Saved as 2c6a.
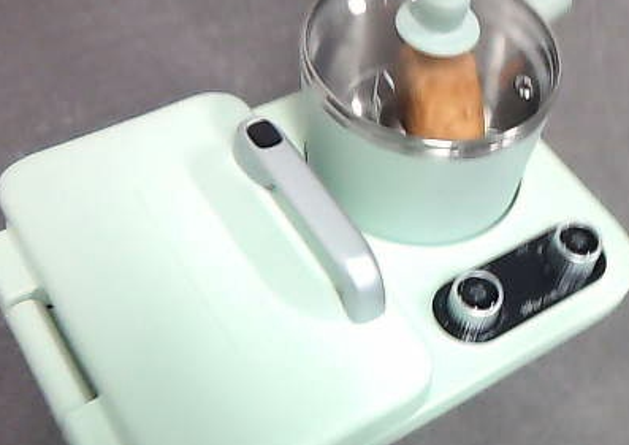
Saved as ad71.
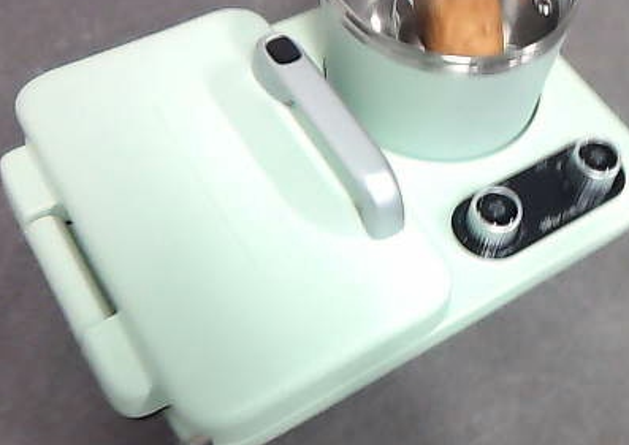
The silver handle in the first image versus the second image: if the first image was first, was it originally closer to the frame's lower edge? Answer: yes
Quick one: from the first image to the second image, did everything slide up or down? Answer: up
